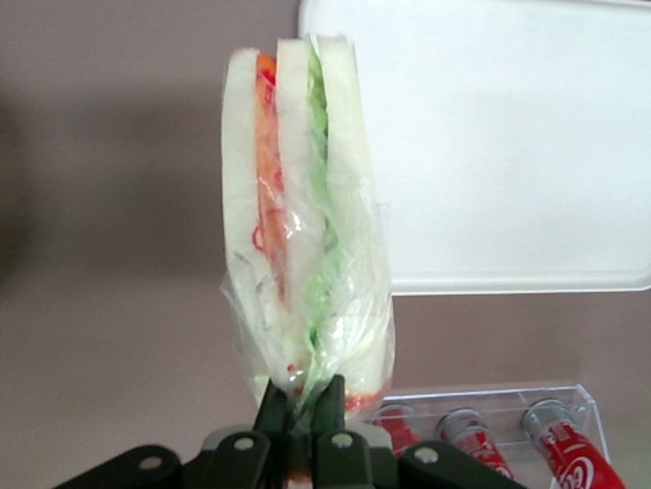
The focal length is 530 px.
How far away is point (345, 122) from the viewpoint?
17.0cm

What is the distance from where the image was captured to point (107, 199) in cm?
43.6

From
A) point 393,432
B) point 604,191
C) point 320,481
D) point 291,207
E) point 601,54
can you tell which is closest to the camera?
point 320,481

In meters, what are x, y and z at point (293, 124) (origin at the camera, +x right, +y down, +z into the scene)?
(-0.010, -0.039, 0.170)

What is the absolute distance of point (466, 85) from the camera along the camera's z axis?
423 millimetres

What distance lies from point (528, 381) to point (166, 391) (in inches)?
14.51

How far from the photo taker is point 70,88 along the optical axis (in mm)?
402

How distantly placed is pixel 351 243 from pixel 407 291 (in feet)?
1.12

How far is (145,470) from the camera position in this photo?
0.358 ft

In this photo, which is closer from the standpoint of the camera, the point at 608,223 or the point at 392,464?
the point at 392,464

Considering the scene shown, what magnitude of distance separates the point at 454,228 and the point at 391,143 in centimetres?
10.1

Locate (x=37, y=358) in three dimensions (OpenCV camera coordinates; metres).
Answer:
(-0.251, 0.100, 0.485)

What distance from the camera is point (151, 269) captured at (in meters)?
0.46

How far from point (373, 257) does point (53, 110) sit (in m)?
0.34

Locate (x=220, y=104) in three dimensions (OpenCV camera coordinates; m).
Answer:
(-0.081, -0.110, 0.416)

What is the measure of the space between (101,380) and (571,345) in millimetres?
465

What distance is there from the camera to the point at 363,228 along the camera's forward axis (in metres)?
0.16

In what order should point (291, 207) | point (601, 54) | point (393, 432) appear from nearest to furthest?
point (291, 207) < point (601, 54) < point (393, 432)

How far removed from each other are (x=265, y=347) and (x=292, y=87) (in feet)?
0.28

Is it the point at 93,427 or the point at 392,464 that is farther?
the point at 93,427

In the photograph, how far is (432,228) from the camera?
0.47m

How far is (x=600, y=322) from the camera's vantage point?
52.8 cm

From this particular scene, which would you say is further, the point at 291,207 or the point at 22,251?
the point at 22,251
